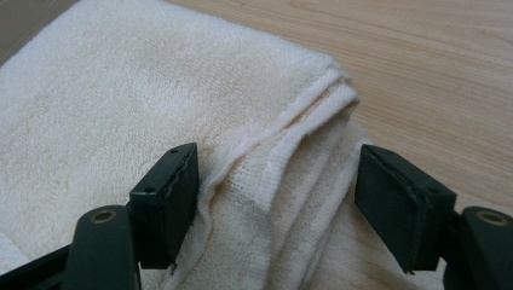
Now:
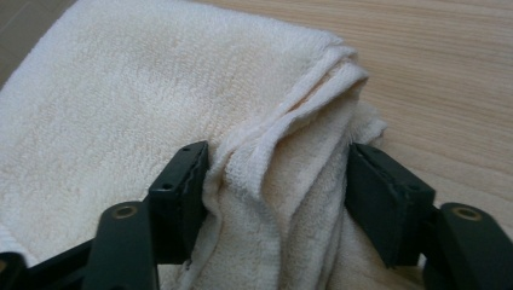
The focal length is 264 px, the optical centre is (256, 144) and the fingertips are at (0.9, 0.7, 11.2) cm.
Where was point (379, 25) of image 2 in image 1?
[362, 51]
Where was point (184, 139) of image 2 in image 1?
[178, 139]
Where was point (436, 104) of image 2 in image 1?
[408, 127]
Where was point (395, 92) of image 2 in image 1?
[374, 113]
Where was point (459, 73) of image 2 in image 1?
[429, 100]
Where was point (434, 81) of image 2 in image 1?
[408, 106]
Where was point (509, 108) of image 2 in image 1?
[468, 135]
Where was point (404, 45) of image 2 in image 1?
[383, 71]
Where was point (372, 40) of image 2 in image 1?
[355, 64]
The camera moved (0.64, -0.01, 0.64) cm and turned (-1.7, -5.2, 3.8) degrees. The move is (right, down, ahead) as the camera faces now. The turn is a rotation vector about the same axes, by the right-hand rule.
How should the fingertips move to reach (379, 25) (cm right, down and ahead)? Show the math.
Match in image 1: (362, 51)
Lens distortion: small
With the camera's turn undone = (362, 51) rotated by (1.7, 5.2, -3.8) degrees = (385, 30)
Parallax in x = 385 - 379 = 6 px, too small to triangulate
Depth by eye ≈ 13.9 cm
Right of the camera = (x - centre x) × depth / focal length = (379 - 256) × 13.9 / 264 = 6.5 cm
Down from the camera = (y - centre y) × depth / focal length = (25 - 144) × 13.9 / 264 = -6.3 cm
From the fingertips = (right, down, depth) - fingertips = (6.5, -6.3, 13.9) - (0.9, 0.7, 11.2) = (5.6, -7.0, 2.7) cm
Is that point where the fingertips would close? no
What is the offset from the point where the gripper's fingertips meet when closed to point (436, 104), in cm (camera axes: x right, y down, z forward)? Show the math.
Match in image 1: (408, 127)
Lens distortion: small
With the camera's turn undone = (408, 127) rotated by (1.7, 5.2, -3.8) degrees = (440, 106)
Parallax in x = 440 - 436 = 4 px, too small to triangulate
Depth by eye ≈ 11.1 cm
Right of the camera = (x - centre x) × depth / focal length = (436 - 256) × 11.1 / 264 = 7.6 cm
Down from the camera = (y - centre y) × depth / focal length = (104 - 144) × 11.1 / 264 = -1.7 cm
From the fingertips = (right, down, depth) - fingertips = (7.6, -1.7, 11.1) - (0.9, 0.7, 11.2) = (6.7, -2.4, -0.1) cm
Is that point where the fingertips would close? no
